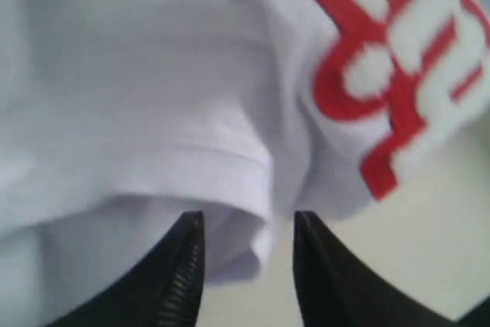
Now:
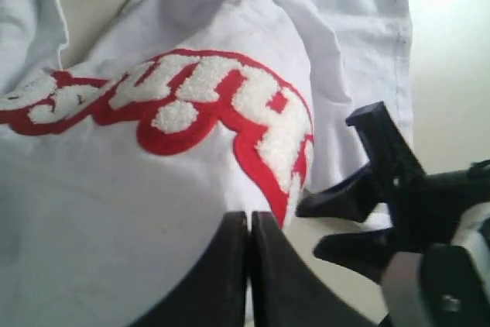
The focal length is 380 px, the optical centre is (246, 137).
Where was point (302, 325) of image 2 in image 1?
on the gripper
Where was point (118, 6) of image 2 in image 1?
out of view
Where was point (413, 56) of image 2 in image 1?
out of view
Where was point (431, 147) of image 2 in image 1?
out of view
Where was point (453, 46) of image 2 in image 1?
out of view
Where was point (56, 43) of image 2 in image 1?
out of view
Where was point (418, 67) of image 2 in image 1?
out of view
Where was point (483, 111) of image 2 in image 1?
out of view
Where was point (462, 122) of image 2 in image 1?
out of view
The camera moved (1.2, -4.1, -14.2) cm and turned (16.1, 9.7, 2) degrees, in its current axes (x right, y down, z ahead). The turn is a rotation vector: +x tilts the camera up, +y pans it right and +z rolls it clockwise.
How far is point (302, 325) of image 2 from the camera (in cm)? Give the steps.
In image 1: it moves with the camera, so can't triangulate
Depth by eye ~ 6.2 cm
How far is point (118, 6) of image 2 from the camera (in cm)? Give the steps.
In image 1: out of view, so can't triangulate
Depth by eye ~ 33.5 cm
